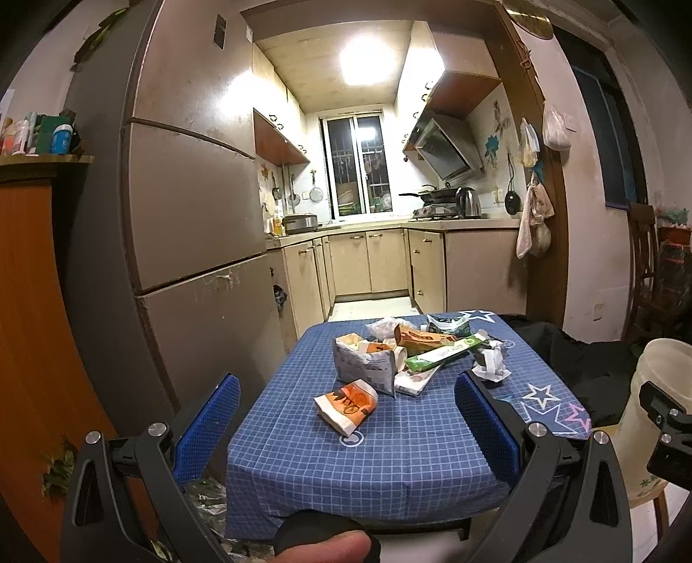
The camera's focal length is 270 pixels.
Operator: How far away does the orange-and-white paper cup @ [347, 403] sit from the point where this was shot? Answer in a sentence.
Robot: The depth at the orange-and-white paper cup @ [347, 403] is 0.408 meters.
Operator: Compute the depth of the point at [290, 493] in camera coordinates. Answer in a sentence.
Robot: The estimated depth of the point at [290, 493] from the camera is 0.282 meters.
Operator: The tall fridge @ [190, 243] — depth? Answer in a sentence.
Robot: Along the camera's viewing axis, the tall fridge @ [190, 243] is 0.511 meters out.
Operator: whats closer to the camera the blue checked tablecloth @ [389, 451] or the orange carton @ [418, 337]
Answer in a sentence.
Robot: Between the blue checked tablecloth @ [389, 451] and the orange carton @ [418, 337], the one more in the foreground is the blue checked tablecloth.
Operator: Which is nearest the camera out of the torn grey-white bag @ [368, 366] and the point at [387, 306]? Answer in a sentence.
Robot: Of the torn grey-white bag @ [368, 366] and the point at [387, 306], nearest the camera position is the torn grey-white bag @ [368, 366].
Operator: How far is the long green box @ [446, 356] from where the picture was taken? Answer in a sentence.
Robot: Along the camera's viewing axis, the long green box @ [446, 356] is 0.478 meters out.
